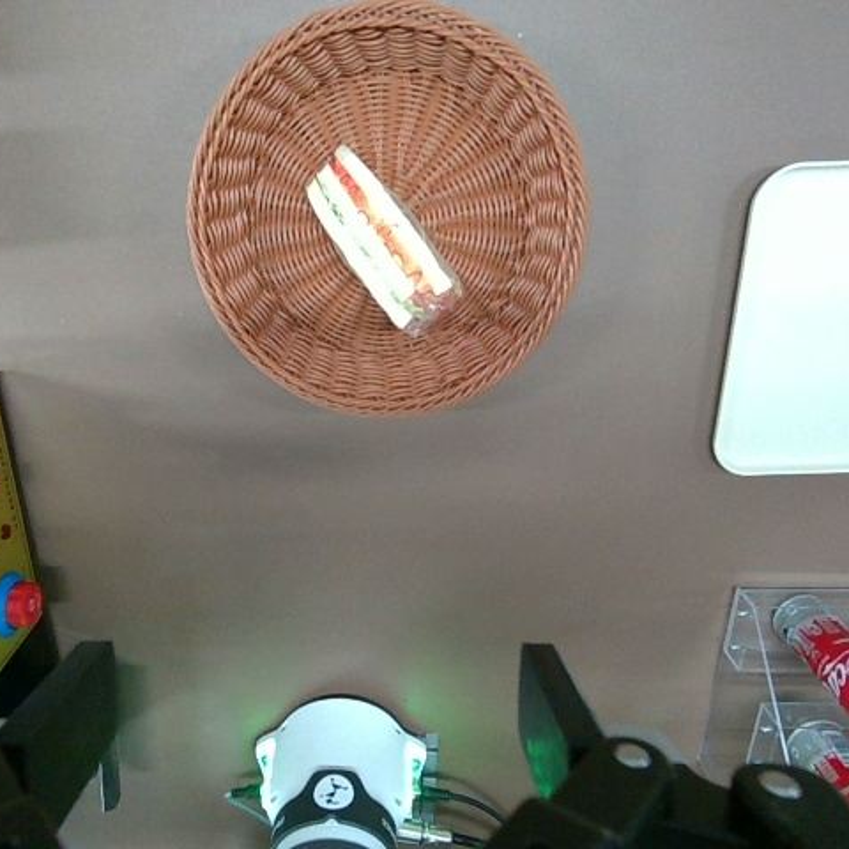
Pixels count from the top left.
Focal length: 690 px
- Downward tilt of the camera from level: 69°
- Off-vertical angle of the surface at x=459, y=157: 89°
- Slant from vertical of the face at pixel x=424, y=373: 40°
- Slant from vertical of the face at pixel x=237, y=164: 30°
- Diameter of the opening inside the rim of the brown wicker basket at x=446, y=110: 274 millimeters
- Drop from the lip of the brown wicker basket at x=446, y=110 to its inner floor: 44 millimeters
